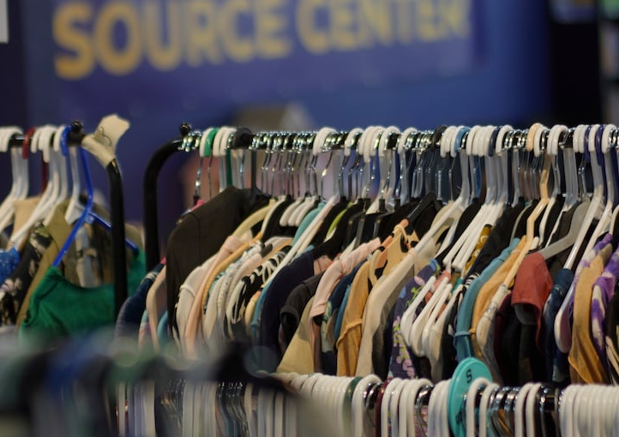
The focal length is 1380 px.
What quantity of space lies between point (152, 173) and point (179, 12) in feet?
13.1

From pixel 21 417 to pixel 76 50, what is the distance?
16.3ft

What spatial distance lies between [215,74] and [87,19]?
0.98 metres

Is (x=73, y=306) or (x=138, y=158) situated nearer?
(x=73, y=306)

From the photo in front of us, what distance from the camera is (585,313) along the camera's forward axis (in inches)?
80.1

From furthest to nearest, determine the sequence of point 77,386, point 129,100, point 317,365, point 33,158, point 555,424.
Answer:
point 129,100
point 33,158
point 317,365
point 555,424
point 77,386

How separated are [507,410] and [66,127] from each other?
3.95 feet

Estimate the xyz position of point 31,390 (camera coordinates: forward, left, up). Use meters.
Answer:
(0.98, 0.20, -0.12)

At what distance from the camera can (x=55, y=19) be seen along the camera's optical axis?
577 centimetres

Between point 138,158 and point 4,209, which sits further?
point 138,158

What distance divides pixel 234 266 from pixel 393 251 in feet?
0.94

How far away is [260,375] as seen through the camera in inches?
40.0

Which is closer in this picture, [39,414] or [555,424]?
[39,414]

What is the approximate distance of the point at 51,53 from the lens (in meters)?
4.66

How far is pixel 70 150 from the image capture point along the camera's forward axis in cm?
276

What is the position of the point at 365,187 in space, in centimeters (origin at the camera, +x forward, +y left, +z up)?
(255, -10, 6)

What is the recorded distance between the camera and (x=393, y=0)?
8041mm

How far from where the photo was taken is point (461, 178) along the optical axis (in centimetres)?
249

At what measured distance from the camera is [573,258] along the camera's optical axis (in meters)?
2.19

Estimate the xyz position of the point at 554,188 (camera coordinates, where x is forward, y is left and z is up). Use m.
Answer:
(2.45, -0.44, 0.05)

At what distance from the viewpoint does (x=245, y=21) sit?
6.98 meters

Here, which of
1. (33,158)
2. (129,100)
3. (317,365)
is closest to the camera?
(317,365)

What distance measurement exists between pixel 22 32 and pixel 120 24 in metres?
1.64
